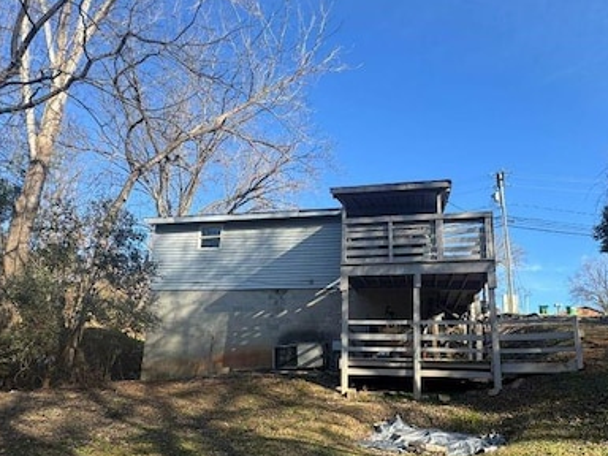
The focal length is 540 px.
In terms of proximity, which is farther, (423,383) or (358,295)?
(358,295)

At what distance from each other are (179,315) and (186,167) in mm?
8447

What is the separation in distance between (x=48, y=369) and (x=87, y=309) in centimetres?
160

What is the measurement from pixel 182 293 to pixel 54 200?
4.11 meters

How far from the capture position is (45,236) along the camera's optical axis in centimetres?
1355

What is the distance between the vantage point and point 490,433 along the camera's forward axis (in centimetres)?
786

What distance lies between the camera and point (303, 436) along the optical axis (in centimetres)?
766

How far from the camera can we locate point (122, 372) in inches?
628

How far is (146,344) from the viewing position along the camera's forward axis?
15.6m

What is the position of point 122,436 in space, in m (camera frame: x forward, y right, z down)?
(7.37, -2.47, 2.86)

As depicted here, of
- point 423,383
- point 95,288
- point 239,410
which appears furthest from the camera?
point 95,288

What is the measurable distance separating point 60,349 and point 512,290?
25.7 m

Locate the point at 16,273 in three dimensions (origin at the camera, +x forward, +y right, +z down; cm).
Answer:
(1266, -642, 106)

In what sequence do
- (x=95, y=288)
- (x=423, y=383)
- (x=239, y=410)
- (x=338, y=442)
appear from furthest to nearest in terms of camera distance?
(x=95, y=288)
(x=423, y=383)
(x=239, y=410)
(x=338, y=442)

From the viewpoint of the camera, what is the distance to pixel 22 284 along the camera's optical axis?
12.1 metres

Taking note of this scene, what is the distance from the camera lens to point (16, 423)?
310 inches

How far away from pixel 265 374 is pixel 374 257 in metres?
4.06

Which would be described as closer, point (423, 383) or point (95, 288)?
point (423, 383)

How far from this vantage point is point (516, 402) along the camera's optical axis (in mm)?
9051

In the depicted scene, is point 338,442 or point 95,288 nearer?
point 338,442

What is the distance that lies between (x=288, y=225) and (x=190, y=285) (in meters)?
3.37

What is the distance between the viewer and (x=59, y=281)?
12857mm

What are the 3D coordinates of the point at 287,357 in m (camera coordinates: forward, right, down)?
(14.24, -0.43, 3.44)
